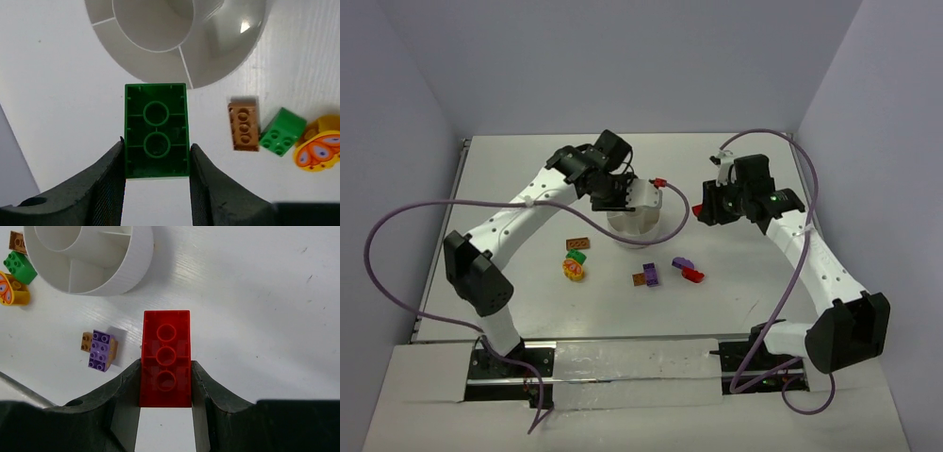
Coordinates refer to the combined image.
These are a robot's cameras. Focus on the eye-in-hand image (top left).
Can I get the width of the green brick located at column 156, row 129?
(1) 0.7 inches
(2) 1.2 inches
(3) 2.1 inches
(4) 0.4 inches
2
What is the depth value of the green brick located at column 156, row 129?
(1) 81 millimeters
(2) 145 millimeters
2
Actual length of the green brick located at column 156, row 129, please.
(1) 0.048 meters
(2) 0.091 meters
1
